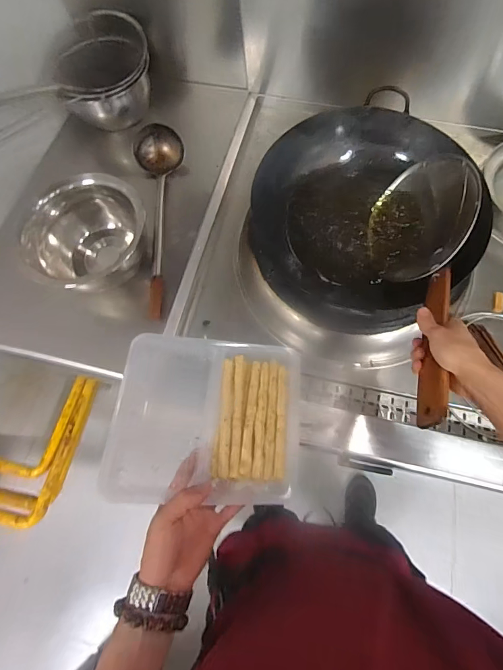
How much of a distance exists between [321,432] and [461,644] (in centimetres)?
40.6

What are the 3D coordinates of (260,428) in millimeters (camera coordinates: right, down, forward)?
(15, 115, 531)

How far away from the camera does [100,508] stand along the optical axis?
1806 millimetres

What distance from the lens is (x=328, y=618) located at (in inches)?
16.40

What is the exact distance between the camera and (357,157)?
2.593 ft

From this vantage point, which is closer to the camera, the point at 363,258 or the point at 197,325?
the point at 363,258

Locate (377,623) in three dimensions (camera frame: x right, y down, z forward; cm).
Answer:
(12.1, 26.5, 40.1)

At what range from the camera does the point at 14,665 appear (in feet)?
5.385

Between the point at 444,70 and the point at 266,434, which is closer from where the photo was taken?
the point at 266,434

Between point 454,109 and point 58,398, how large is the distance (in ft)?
4.985

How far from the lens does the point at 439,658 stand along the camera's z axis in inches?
13.39

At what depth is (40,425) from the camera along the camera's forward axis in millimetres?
1356

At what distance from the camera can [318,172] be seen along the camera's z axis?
808 millimetres

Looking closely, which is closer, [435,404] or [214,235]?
[435,404]

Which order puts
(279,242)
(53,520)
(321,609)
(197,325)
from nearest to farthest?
1. (321,609)
2. (279,242)
3. (197,325)
4. (53,520)

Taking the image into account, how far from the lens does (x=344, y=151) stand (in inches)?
31.02

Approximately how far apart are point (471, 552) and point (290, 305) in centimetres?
116.6

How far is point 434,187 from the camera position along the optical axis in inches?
29.17

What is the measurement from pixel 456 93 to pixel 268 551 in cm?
122.6

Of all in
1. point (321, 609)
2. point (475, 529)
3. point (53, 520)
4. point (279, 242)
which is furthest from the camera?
point (53, 520)

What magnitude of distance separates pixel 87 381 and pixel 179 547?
0.875m

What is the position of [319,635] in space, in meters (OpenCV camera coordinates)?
(0.065, 0.266, 0.392)

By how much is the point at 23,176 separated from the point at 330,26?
1.006 metres
